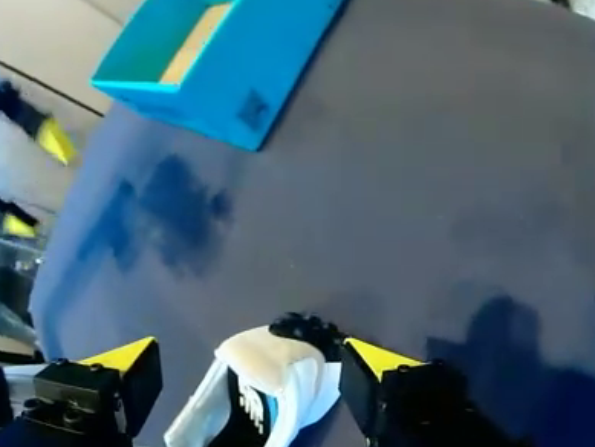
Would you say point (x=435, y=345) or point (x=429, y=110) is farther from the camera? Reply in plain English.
Point (x=429, y=110) is further away.
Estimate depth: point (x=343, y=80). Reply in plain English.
I'd say 361 mm.
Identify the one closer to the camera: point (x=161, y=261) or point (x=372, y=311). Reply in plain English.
It looks like point (x=372, y=311) is nearer.
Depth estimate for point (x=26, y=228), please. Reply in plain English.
About 231 mm.
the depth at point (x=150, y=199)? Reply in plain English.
Point (x=150, y=199) sits about 485 mm away.
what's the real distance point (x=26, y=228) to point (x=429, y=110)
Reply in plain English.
Close to 421 mm.
